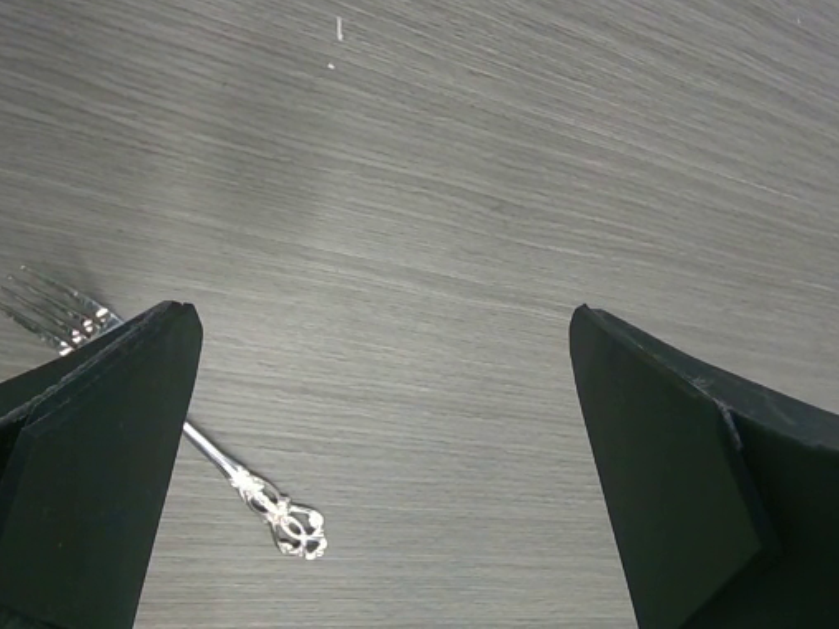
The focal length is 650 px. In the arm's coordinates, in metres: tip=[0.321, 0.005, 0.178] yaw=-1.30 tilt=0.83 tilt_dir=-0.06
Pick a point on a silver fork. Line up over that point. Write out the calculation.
Silver fork: pixel (63, 316)
Spot straight below the gripper: (266, 242)
Offset right in the picture ~ -0.087 m
Offset up in the picture ~ -0.029 m
Picture right, in the arm's axes = (cos(yaw), sin(yaw)) = (cos(-1.30), sin(-1.30)) = (0.267, -0.964)
Picture up, in the arm's axes = (-sin(yaw), cos(yaw)) = (0.964, 0.267)
Move = offset right * picture right + offset up * picture up = -0.087 * (0.267, -0.964) + (-0.029) * (0.964, 0.267) = (-0.051, 0.076) m
New position = tip + move = (0.321, 0.005) + (-0.051, 0.076) = (0.270, 0.081) m
Distance to move = sqrt((-0.051)**2 + 0.076**2) = 0.092 m
Lined up before the move (within 0.02 m)? 0.092 >= 0.02, so no
